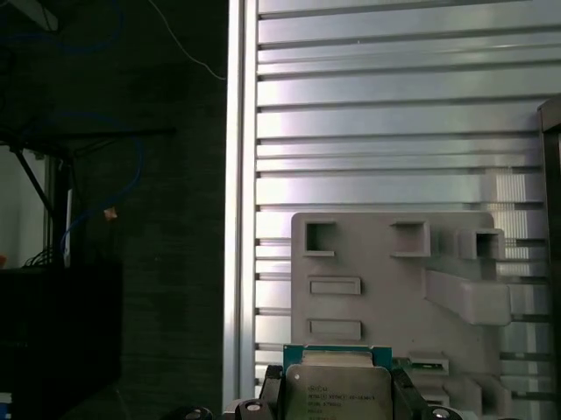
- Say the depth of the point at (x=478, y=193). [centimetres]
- 38 centimetres
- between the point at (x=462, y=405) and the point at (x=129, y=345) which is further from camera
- the point at (x=129, y=345)
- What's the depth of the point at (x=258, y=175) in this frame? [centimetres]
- 43 centimetres
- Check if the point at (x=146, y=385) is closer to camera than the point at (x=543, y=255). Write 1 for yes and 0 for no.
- 0
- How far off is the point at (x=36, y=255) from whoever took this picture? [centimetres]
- 122 centimetres
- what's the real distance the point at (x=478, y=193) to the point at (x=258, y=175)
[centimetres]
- 25 centimetres
